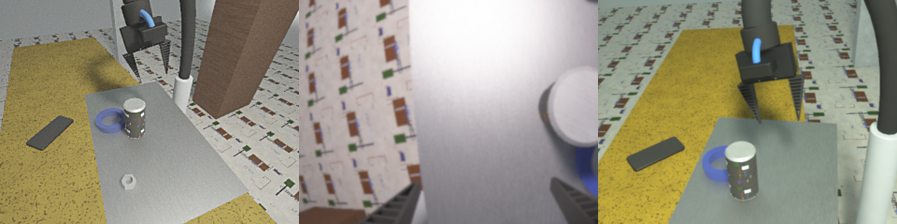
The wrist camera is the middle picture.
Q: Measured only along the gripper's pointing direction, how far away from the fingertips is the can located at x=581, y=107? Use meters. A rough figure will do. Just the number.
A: 0.04
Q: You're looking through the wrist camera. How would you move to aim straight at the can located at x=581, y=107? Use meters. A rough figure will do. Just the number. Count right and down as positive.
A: (+0.08, -0.04)
